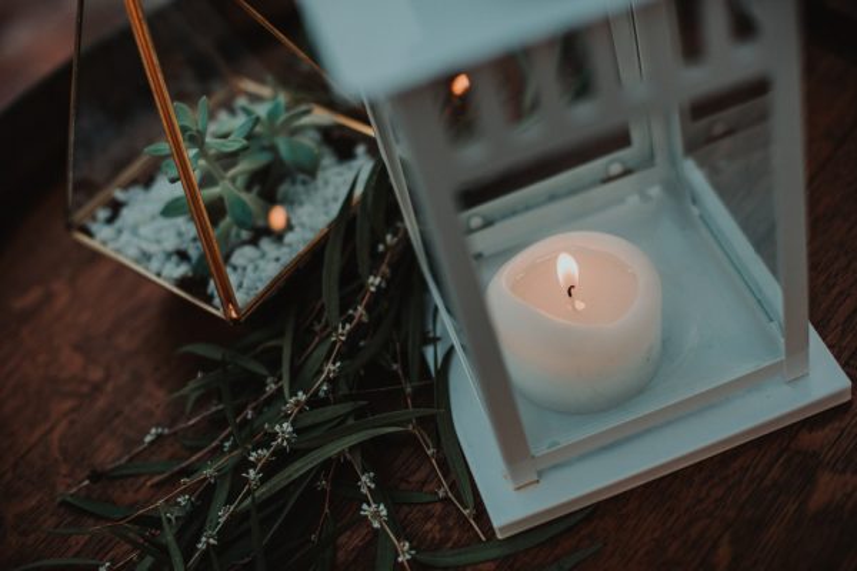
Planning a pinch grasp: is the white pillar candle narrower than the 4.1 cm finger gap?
No.
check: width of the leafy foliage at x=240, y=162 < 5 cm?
No.
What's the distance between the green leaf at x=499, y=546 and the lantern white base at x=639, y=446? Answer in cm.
6.8
